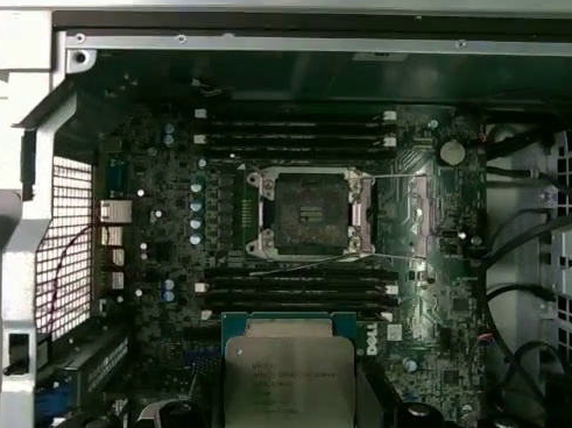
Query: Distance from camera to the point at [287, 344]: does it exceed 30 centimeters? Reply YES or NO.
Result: NO
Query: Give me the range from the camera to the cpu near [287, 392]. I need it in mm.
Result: 153
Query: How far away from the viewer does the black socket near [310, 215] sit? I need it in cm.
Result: 37.3
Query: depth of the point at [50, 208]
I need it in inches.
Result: 9.1
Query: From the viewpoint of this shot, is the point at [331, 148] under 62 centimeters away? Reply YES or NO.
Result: YES
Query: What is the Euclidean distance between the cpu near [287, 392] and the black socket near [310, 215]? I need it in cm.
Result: 22.8
